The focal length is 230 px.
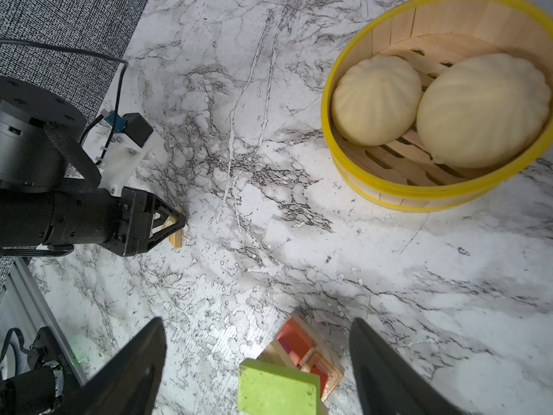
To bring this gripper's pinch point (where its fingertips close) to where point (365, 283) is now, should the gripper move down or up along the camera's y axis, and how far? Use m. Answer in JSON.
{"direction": "down", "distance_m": 0.023}

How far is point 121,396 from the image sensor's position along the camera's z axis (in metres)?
0.064

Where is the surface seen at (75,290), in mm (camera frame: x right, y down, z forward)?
(-376, 144, 409)

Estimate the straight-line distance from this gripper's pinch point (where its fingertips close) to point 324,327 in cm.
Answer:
17.9

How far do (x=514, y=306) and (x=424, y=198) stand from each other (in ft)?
0.374

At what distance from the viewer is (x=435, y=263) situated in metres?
0.225

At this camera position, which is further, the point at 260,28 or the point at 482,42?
the point at 260,28

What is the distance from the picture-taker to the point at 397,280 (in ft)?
0.766

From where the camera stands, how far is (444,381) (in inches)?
8.34

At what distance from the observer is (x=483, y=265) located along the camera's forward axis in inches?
8.42

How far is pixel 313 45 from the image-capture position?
305mm

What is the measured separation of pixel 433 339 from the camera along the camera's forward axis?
0.716 feet

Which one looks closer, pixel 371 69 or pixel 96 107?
pixel 371 69

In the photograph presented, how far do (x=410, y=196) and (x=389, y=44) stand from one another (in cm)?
15.3

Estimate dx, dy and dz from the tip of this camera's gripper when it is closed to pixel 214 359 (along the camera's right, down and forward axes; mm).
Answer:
(-69, 128, 193)

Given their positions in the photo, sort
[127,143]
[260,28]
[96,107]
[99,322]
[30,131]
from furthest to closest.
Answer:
1. [96,107]
2. [99,322]
3. [260,28]
4. [127,143]
5. [30,131]

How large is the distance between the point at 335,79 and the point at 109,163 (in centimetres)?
25.1

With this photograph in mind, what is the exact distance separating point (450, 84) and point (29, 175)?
0.312 metres

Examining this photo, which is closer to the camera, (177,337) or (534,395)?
(534,395)

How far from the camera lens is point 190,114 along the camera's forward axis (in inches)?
14.47

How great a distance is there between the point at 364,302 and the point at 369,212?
0.277 ft

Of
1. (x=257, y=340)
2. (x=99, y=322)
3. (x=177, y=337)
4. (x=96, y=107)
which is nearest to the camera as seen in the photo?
(x=257, y=340)

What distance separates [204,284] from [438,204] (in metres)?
0.274

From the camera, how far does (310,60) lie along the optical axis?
303 millimetres

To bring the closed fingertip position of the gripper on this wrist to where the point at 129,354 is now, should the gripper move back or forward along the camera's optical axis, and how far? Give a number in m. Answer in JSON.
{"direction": "back", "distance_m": 0.025}

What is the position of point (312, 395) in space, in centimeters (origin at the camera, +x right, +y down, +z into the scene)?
(2.4, 11.9, 16.4)

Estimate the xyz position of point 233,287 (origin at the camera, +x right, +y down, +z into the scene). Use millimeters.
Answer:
(-56, 94, 294)
